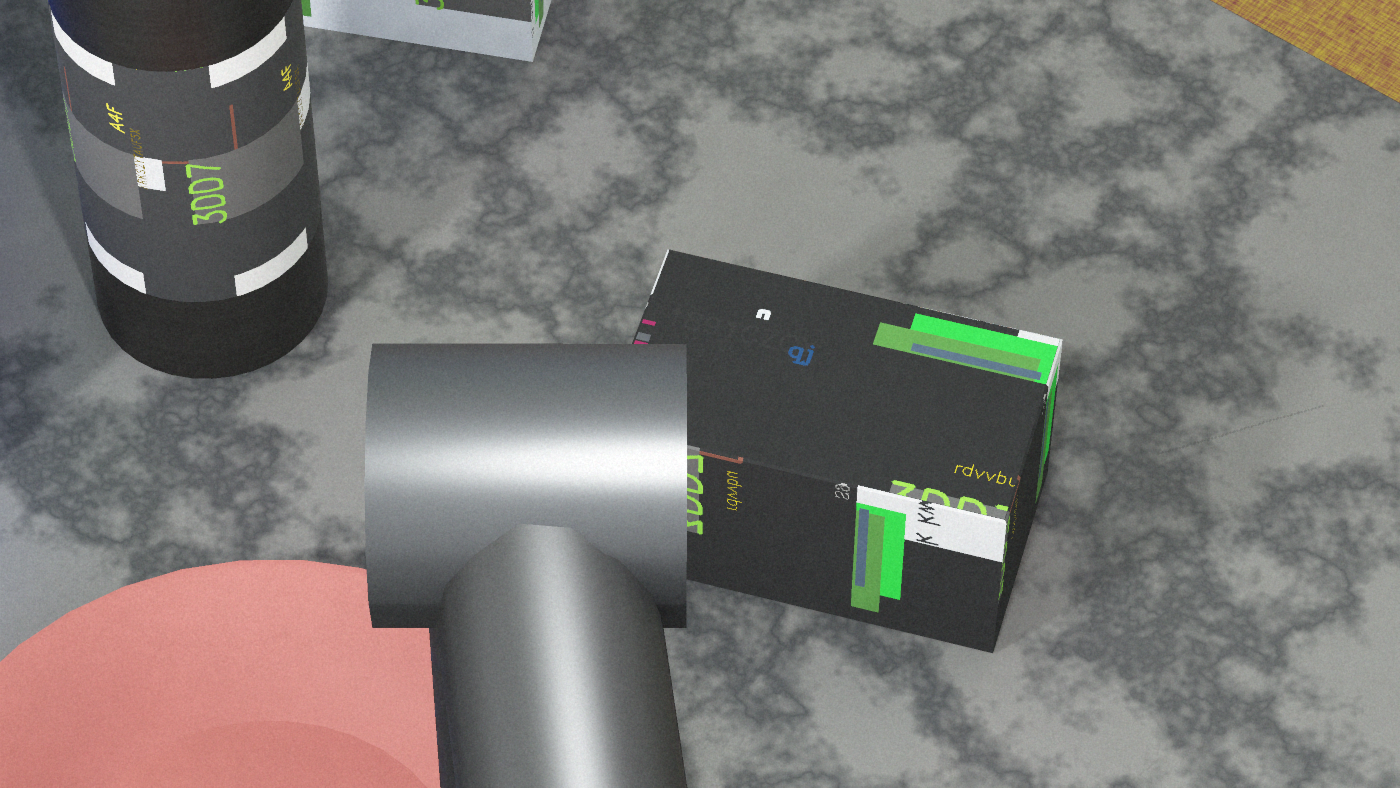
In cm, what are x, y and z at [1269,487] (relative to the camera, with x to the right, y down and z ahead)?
(18.1, 3.0, 142.7)

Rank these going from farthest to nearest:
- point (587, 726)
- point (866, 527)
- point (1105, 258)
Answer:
point (1105, 258) > point (866, 527) > point (587, 726)

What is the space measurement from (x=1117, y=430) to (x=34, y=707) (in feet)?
1.169

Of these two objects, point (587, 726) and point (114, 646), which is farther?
point (114, 646)

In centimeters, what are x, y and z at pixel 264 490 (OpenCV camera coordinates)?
(-13.8, 3.1, 142.4)

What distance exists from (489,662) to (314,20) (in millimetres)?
688

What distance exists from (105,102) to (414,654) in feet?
0.629

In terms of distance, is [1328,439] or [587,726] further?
[1328,439]

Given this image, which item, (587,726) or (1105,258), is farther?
(1105,258)

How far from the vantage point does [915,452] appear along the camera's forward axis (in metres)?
1.347

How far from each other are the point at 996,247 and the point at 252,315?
0.816 ft

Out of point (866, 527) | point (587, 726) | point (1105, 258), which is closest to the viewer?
point (587, 726)

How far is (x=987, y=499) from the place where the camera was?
133.7 centimetres

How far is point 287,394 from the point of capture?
56.99 inches

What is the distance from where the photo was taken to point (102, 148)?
137.2 centimetres

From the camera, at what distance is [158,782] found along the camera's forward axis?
1353mm

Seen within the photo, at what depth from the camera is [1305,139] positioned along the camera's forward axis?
1.516m

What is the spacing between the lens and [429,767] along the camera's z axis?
135.5cm

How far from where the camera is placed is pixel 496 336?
4.798ft

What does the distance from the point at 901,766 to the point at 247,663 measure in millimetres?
202

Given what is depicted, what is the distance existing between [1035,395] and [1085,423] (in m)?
0.085

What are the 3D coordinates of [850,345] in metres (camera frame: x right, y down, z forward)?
(0.046, -0.015, 1.372)

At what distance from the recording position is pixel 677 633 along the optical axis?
139.2cm
